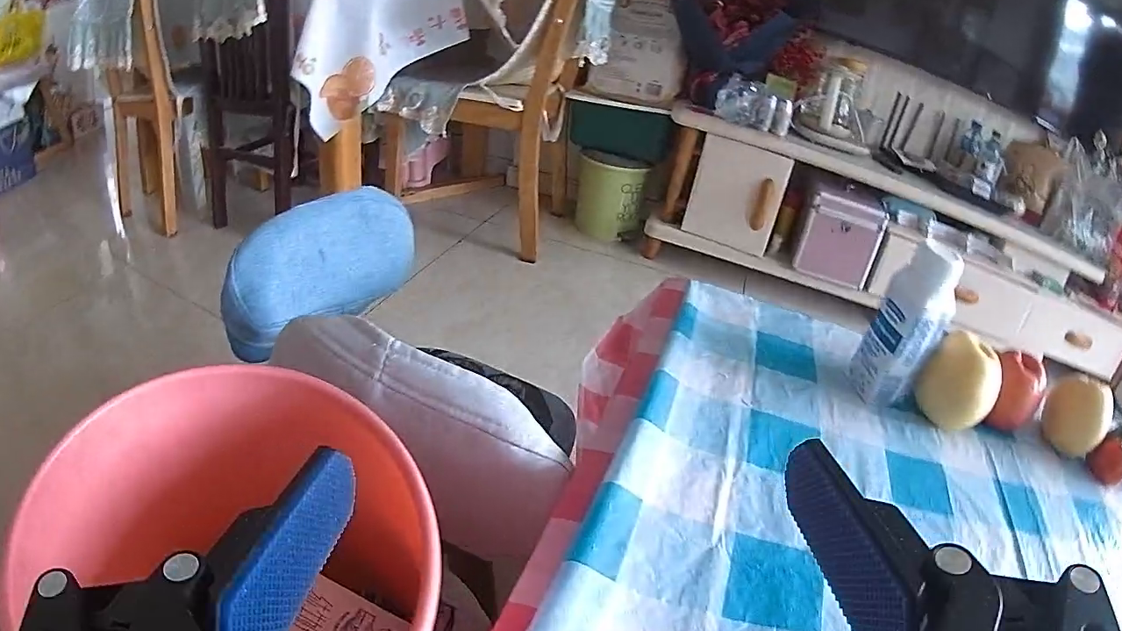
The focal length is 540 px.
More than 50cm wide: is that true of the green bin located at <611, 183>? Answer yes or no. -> No.
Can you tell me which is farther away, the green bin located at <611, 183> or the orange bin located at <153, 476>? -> The green bin.
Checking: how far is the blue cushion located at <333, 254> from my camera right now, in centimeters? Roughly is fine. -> About 50cm.
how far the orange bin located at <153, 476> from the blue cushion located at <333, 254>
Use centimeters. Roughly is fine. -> About 32cm.
